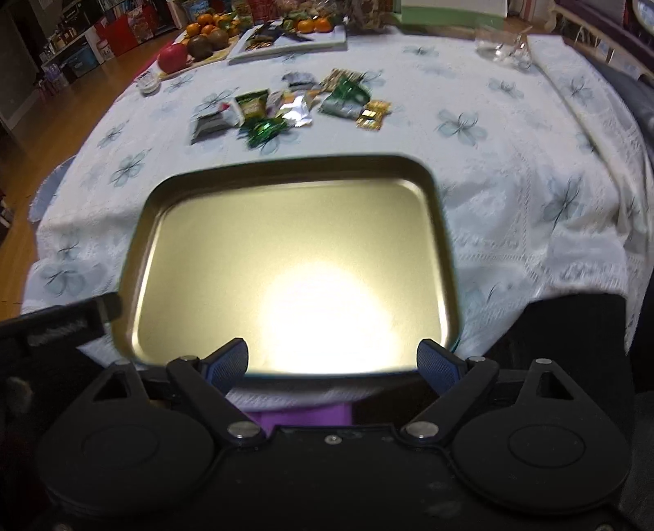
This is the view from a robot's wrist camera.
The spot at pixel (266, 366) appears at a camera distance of 23.9 cm.
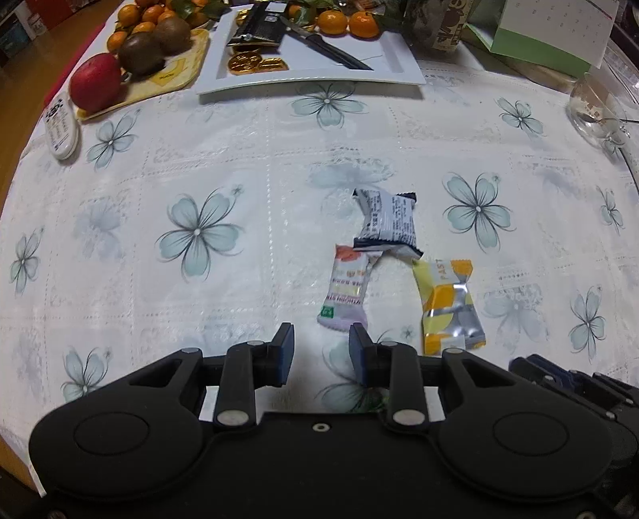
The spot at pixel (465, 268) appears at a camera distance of 22.5 cm.
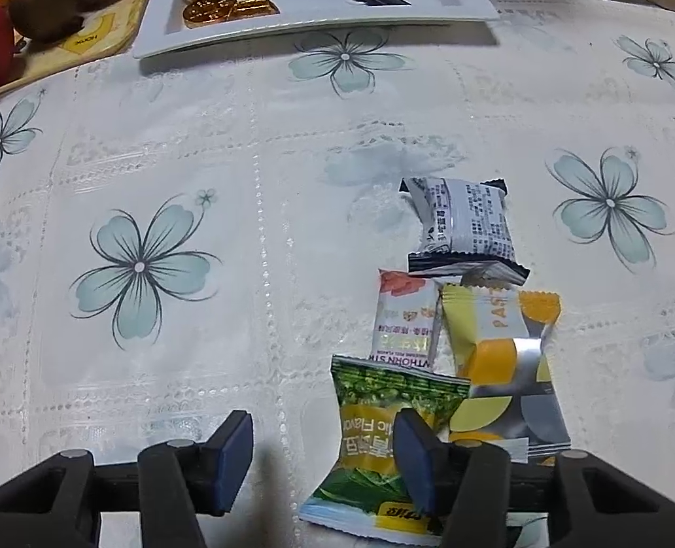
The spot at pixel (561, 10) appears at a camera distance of 33.4 cm.
